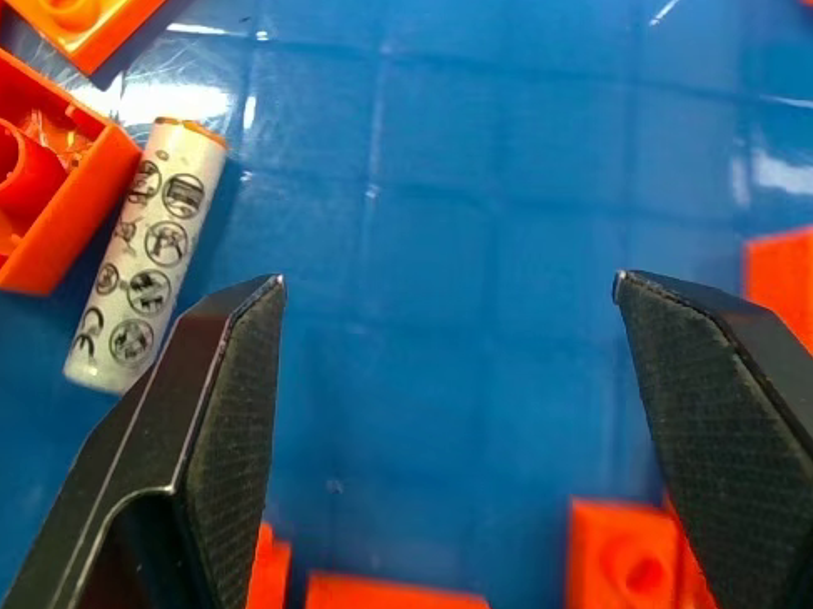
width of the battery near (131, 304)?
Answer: Something like 1.4 centimetres.
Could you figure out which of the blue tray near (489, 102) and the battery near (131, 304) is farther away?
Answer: The blue tray is deeper.
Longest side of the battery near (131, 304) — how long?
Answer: It measures roughly 4.9 centimetres.
